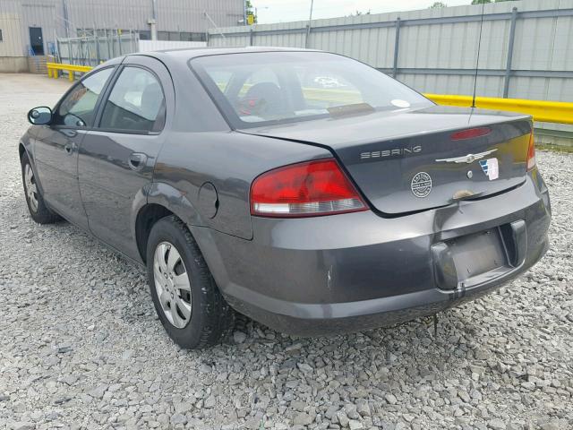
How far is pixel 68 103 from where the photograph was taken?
14.6ft

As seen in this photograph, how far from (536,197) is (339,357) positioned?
1278 mm

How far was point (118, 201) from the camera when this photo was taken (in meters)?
3.46

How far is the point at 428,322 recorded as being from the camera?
332 cm

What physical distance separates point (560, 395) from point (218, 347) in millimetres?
1687

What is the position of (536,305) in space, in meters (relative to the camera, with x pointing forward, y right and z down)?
(3.53, 1.52, 0.55)

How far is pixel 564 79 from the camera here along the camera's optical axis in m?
9.88

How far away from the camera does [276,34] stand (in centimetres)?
1688

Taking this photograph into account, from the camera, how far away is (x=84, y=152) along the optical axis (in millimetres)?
3842

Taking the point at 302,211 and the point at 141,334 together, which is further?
the point at 141,334

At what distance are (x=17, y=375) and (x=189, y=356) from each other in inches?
33.8

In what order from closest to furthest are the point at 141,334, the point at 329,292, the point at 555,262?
the point at 329,292 → the point at 141,334 → the point at 555,262

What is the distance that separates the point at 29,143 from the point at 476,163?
396 cm

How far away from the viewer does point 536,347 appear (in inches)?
121

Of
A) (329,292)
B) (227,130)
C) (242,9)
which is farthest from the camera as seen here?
(242,9)

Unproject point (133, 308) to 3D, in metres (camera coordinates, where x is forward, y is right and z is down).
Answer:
(3.67, -0.97, 0.59)

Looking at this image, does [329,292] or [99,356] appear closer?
[329,292]

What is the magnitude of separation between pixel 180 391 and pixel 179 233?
2.49 ft

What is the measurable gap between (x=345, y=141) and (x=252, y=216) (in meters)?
0.49

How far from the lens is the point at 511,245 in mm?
2662

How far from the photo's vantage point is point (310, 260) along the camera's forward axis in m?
2.28

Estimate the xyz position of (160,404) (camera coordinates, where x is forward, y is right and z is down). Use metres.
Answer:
(2.67, -0.58, 0.87)

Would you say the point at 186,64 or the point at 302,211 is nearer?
the point at 302,211
